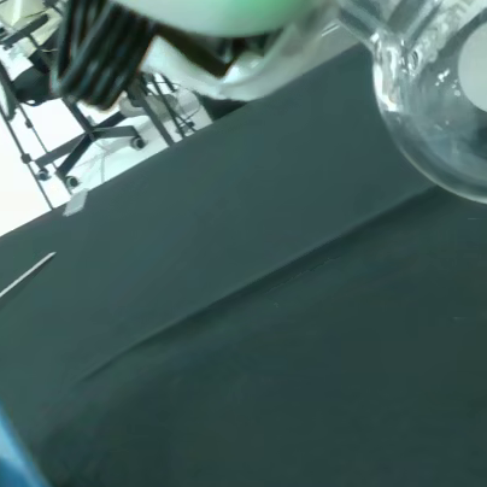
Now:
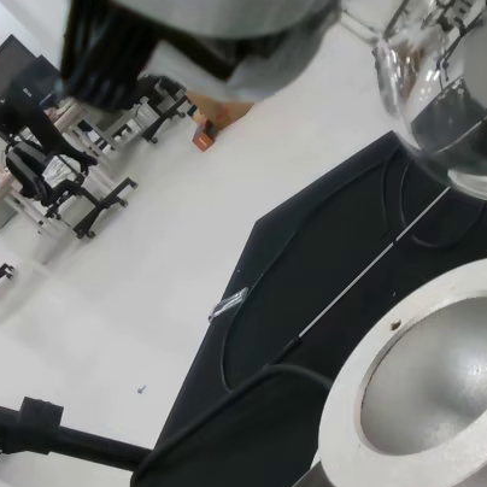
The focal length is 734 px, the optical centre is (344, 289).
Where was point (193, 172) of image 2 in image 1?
out of view
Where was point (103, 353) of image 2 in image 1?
out of view
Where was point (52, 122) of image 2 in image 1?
out of view
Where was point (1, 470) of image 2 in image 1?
out of view
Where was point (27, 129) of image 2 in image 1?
out of view
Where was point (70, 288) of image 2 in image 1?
out of view
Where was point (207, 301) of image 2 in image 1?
out of view
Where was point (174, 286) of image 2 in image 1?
out of view
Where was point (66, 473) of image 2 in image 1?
out of view
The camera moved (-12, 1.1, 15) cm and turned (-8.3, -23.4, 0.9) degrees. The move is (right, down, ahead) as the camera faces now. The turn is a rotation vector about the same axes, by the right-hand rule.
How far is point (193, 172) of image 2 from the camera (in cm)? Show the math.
Same point in image 1: out of view, so can't triangulate
Depth by eye ~ 460.3 cm
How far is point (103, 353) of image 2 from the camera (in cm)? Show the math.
Same point in image 1: out of view, so can't triangulate
Depth by eye ~ 327.6 cm
